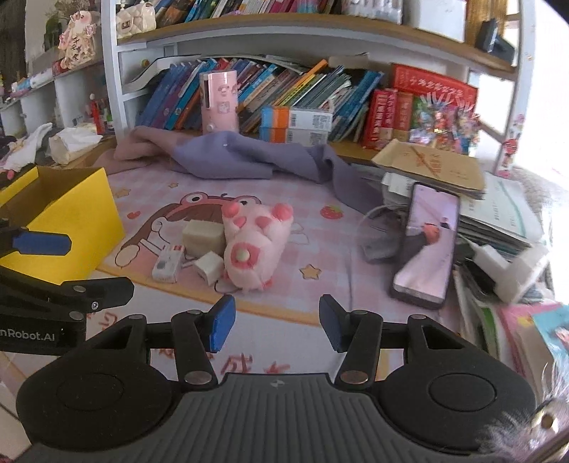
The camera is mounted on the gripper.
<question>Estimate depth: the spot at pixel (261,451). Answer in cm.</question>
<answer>3.6 centimeters</answer>
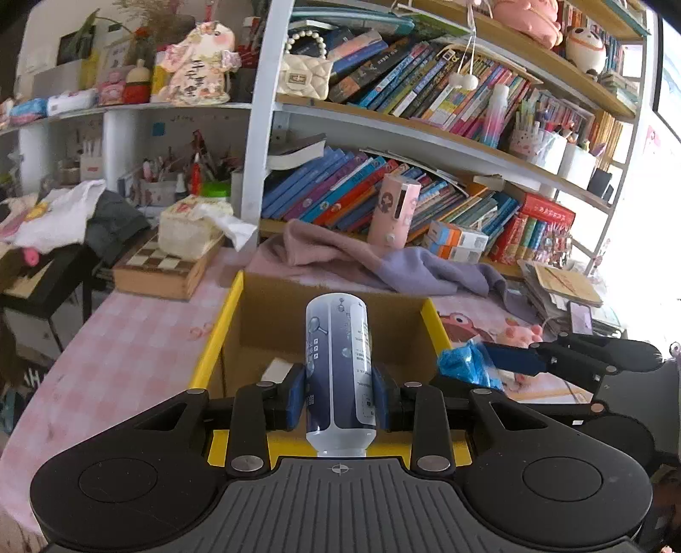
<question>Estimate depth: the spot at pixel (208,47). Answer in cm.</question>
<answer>42.2 centimeters</answer>
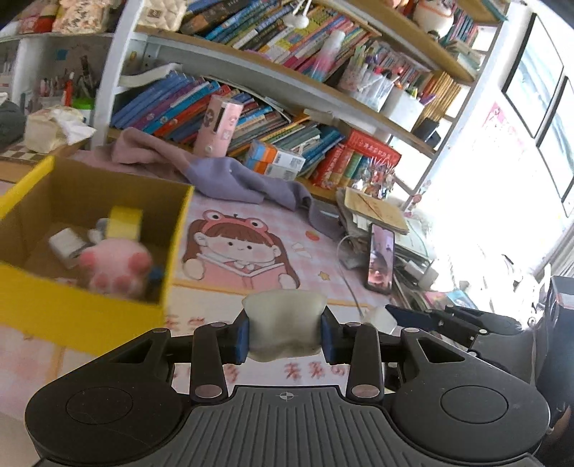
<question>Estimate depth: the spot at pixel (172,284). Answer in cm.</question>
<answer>35.0 centimeters</answer>
